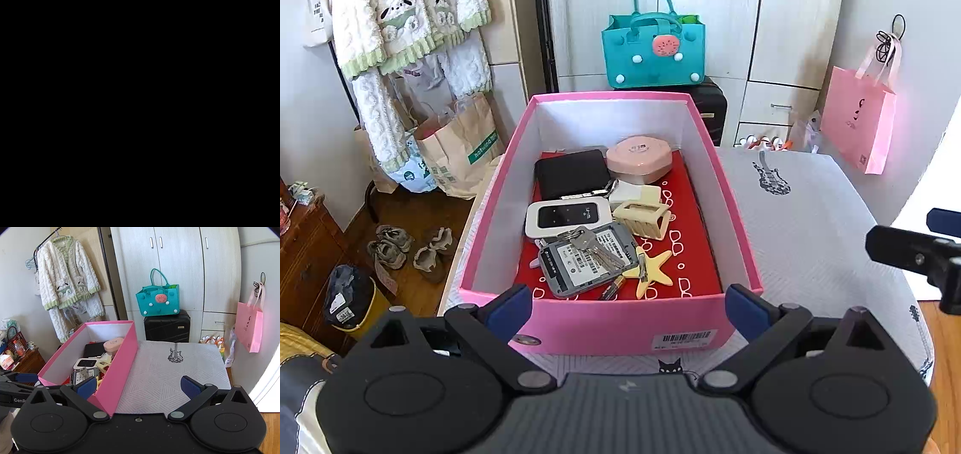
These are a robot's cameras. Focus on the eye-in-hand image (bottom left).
depth at the point at x=62, y=330 = 100 centimetres.
camera range to the bare cloth-covered bench located at x=175, y=372 = 37 centimetres.
nearer of the point at x=207, y=338 and the point at x=168, y=405 = The point at x=168, y=405.
measured depth of the point at x=195, y=286 = 90 centimetres.
Distance (the bare cloth-covered bench located at x=175, y=372, the point at x=185, y=309) = 85 centimetres.
